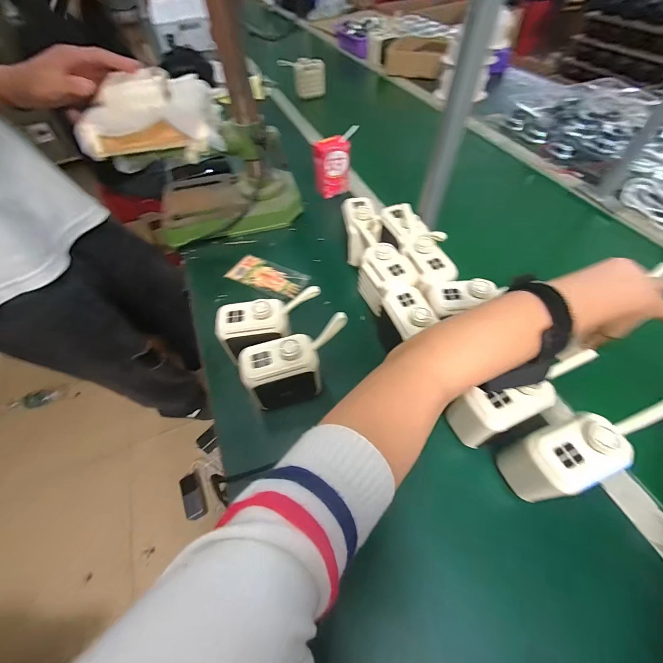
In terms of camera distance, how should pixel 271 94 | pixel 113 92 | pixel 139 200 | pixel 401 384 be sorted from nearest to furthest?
pixel 401 384 < pixel 113 92 < pixel 271 94 < pixel 139 200

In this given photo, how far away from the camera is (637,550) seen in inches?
12.23

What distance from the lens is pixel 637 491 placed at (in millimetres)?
340

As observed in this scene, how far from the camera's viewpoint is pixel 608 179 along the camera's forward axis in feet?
2.027

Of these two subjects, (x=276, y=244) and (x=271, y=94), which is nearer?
(x=276, y=244)

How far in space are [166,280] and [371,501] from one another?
0.849 metres

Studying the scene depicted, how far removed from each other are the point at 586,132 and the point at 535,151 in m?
0.104

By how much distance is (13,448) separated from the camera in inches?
52.65

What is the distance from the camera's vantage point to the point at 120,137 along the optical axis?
18.20 inches

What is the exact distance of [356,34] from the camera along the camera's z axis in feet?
4.114

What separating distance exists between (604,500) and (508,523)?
10.6 cm

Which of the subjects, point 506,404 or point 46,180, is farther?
point 46,180

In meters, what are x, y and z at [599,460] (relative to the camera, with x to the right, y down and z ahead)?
(0.242, 0.116, 0.271)

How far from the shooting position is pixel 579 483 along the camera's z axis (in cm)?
26.7

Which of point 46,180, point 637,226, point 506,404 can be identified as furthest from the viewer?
point 637,226

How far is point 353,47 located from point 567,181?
1.095m

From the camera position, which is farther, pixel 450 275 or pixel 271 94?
pixel 271 94

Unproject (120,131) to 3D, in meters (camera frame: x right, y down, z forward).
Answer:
(-0.321, -0.306, 0.459)

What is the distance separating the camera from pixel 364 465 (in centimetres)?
16.0

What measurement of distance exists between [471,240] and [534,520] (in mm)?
640

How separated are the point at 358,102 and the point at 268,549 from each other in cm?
166.2

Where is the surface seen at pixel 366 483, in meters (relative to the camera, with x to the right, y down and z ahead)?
(0.018, 0.079, 0.157)

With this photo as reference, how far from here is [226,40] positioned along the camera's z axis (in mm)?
440
